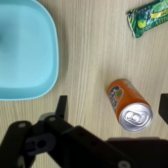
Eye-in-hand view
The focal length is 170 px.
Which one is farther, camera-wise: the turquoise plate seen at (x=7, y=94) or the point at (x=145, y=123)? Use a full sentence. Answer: From the camera's viewpoint, the farther of the turquoise plate seen at (x=7, y=94) and the point at (x=145, y=123) is the turquoise plate seen at (x=7, y=94).
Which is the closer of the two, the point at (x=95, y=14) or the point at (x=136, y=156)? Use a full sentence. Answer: Comparing the point at (x=95, y=14) and the point at (x=136, y=156), the smaller distance from the camera belongs to the point at (x=136, y=156).
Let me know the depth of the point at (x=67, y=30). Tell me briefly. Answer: The point at (x=67, y=30) lies at roughly 12.5in from the camera.
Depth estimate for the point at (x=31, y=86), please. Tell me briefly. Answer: The point at (x=31, y=86) lies at roughly 13.8in from the camera.
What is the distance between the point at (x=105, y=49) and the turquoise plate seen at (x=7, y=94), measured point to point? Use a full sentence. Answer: The real-world distance between the point at (x=105, y=49) and the turquoise plate seen at (x=7, y=94) is approximately 8.4in.
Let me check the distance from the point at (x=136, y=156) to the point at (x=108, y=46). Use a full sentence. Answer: The point at (x=108, y=46) lies at a distance from the point at (x=136, y=156) of about 10.5in.
